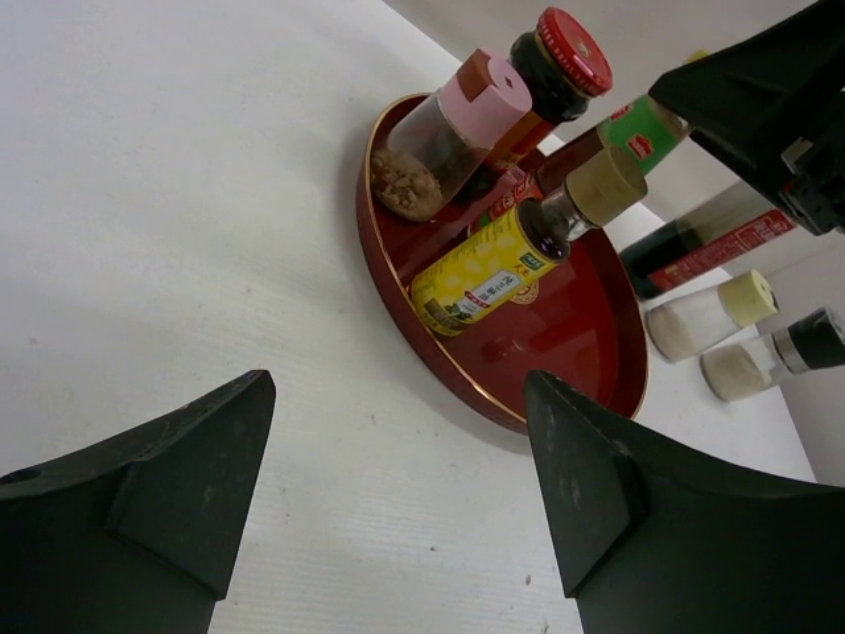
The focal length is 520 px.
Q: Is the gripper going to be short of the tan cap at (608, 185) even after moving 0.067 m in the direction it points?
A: yes
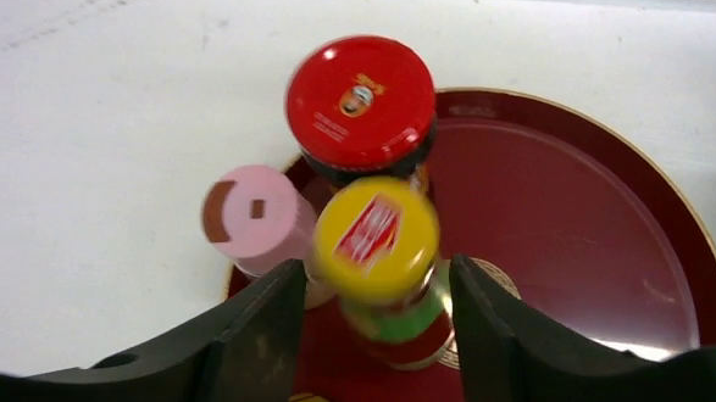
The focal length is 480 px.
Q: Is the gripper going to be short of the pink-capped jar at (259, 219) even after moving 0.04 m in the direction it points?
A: yes
